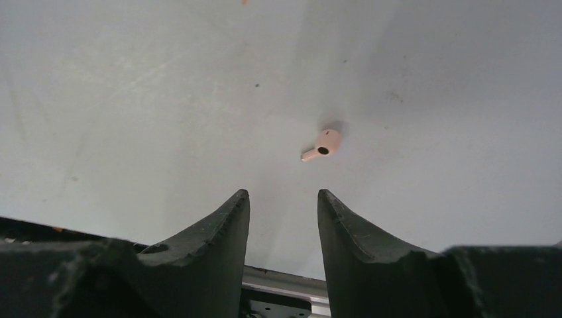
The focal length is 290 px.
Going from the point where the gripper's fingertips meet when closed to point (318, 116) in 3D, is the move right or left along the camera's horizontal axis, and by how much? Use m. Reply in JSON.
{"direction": "right", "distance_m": 0.022}

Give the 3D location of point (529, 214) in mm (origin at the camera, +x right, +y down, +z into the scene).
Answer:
(195, 44, 224)

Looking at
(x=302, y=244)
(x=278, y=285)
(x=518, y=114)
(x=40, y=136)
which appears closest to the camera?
(x=518, y=114)

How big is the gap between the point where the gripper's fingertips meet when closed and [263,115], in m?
0.05

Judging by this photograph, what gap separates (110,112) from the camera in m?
0.18

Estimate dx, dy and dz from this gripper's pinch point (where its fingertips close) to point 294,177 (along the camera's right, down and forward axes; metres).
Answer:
(0.009, -0.004, 0.060)

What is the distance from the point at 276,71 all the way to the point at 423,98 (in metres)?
0.09

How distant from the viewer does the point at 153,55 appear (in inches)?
6.14

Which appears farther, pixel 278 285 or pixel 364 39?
pixel 278 285

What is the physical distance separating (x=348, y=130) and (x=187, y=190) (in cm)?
13.0

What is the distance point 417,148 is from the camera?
7.42 inches

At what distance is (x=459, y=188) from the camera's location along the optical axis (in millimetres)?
209

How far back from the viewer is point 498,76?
15.6cm

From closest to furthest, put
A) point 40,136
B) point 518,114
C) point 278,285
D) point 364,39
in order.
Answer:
point 364,39 → point 518,114 → point 40,136 → point 278,285

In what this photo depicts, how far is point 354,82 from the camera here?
161 millimetres

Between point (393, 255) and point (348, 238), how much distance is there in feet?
0.06

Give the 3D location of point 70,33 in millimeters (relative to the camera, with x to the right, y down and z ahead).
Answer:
(-113, -67, 150)

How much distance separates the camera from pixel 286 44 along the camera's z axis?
0.15 m

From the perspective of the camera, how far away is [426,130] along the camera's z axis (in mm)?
179

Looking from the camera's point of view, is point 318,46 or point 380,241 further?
point 318,46

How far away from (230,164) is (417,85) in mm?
130

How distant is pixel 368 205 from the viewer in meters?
0.23

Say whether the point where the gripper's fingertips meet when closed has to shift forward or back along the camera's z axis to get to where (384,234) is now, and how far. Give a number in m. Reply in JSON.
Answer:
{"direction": "back", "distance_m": 0.063}

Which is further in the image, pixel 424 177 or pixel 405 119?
pixel 424 177

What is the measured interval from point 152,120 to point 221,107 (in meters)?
0.05

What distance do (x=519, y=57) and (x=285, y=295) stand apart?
0.29 meters

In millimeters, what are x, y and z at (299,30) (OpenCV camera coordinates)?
(8, -66, 145)
